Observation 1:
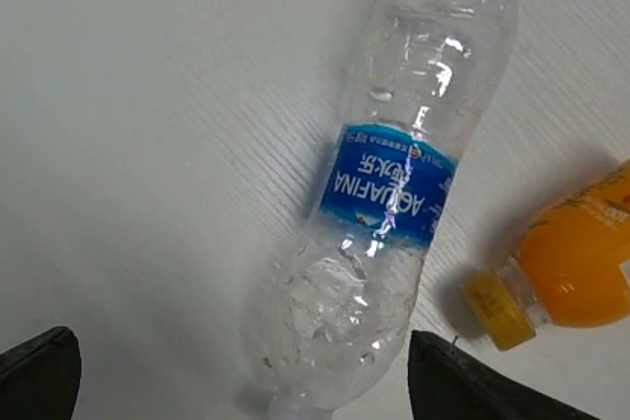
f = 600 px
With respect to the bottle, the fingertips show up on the left side of the frame.
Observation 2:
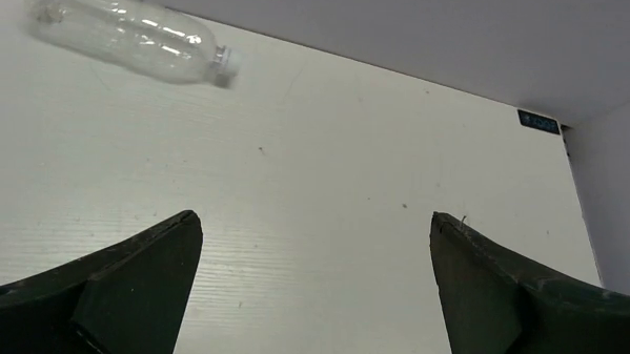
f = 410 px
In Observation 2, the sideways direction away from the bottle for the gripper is right.
